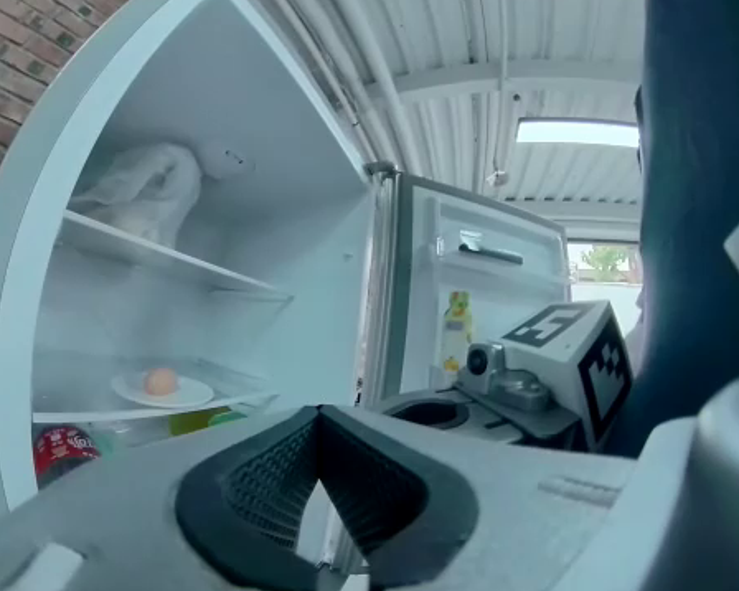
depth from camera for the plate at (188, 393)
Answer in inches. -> 11.7 inches
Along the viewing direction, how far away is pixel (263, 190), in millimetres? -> 466 millimetres
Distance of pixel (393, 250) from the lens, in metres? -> 0.455 metres
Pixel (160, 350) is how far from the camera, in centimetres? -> 45.0 centimetres
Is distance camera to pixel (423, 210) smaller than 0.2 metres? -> No
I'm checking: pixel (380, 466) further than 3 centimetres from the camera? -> Yes
